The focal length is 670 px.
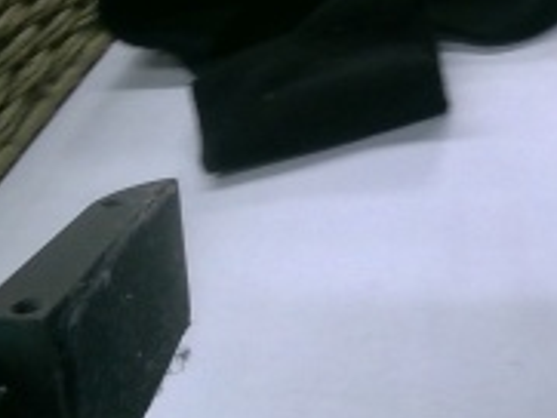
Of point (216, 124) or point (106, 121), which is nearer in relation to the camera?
point (216, 124)

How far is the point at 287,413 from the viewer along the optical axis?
0.157 m

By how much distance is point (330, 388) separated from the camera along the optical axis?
15.9 cm

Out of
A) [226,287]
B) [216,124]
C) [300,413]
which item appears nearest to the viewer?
[300,413]

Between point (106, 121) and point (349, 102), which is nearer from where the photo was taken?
point (349, 102)

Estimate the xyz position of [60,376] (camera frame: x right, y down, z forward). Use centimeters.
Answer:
(-2.1, 1.6, 7.0)

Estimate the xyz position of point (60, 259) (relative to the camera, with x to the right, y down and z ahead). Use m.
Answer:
(-0.024, 0.006, 0.079)

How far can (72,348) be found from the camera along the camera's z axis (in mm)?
71

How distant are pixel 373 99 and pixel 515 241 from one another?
0.223 feet

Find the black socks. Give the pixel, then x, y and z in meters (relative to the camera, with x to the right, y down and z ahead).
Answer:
(349, 23), at (0.025, -0.066, 0.232)

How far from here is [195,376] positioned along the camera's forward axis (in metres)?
0.173

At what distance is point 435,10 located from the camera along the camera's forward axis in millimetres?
255

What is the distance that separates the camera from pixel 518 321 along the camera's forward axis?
6.12 inches

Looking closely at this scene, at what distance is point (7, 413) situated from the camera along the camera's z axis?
2.80 inches

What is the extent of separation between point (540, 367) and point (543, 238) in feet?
0.131

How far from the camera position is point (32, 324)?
0.069m

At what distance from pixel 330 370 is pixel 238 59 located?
0.123m
